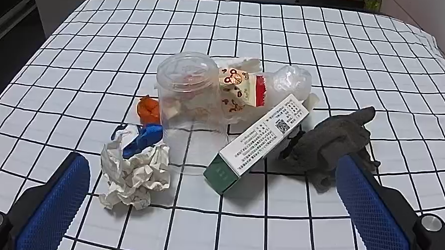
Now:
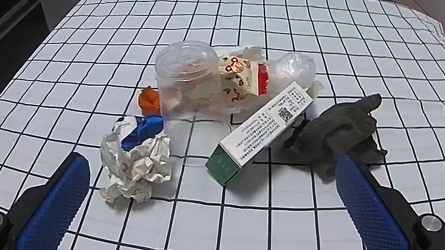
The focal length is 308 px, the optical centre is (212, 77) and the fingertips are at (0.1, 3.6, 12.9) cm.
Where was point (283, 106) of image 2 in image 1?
[280, 118]
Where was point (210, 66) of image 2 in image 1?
[210, 78]
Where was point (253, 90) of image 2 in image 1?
[251, 101]
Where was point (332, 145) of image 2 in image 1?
[327, 156]
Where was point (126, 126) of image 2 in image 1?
[127, 134]
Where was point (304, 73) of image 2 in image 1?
[301, 85]
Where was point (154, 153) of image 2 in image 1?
[154, 161]
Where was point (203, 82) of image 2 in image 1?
[202, 93]
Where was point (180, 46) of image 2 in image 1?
[180, 57]
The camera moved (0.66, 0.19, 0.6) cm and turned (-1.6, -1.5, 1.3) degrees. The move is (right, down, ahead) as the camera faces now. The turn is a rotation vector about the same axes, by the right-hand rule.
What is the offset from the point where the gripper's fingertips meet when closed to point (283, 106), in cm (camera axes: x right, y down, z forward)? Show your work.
In image 1: (280, 118)
Lens distortion: small
With the camera's turn undone = (280, 118) rotated by (1.6, 1.5, -1.3) degrees = (289, 108)
Parallax in x = 289 - 283 = 6 px, too small to triangulate
Depth: about 25.2 cm
Right of the camera = (x - centre x) * depth / focal length = (283 - 212) * 25.2 / 308 = 5.8 cm
Down from the camera = (y - centre y) * depth / focal length = (106 - 77) * 25.2 / 308 = 2.4 cm
Offset = (right, down, depth) - fingertips = (5.8, 2.4, 25.2) - (0.1, 3.6, 12.9) = (5.7, -1.2, 12.3) cm
Would the fingertips close on that exact spot? no
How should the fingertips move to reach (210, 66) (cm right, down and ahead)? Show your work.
In image 1: (210, 78)
Lens distortion: small
With the camera's turn undone = (210, 78) rotated by (1.6, 1.5, -1.3) degrees = (218, 69)
Parallax in x = 218 - 210 = 8 px, too small to triangulate
Depth: about 23.1 cm
Right of the camera = (x - centre x) * depth / focal length = (210 - 212) * 23.1 / 308 = -0.2 cm
Down from the camera = (y - centre y) * depth / focal length = (66 - 77) * 23.1 / 308 = -0.8 cm
Offset = (right, down, depth) - fingertips = (-0.2, -0.8, 23.1) - (0.1, 3.6, 12.9) = (-0.3, -4.4, 10.2) cm
Would the fingertips close on that exact spot? no
